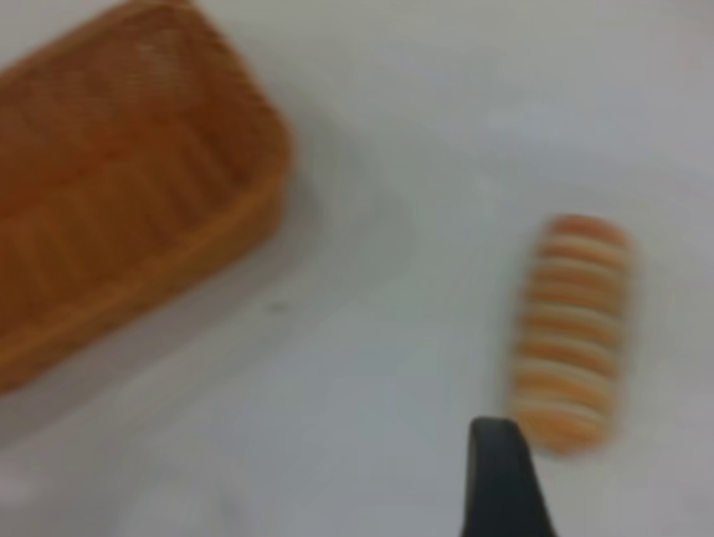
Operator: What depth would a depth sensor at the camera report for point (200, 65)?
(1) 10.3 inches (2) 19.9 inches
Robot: 2
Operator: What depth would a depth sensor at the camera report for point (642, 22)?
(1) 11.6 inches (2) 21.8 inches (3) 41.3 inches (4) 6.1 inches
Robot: 2
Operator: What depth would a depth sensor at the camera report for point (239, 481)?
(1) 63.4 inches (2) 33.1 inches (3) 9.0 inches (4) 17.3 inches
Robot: 4
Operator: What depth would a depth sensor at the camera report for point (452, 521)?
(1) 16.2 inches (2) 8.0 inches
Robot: 1
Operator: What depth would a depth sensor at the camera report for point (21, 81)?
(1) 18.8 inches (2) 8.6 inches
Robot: 1
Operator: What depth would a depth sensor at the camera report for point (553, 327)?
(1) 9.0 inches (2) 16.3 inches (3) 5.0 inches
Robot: 2
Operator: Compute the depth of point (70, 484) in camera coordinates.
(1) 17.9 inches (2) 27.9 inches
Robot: 1
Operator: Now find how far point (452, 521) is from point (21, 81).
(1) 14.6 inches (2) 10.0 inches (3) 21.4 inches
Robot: 1
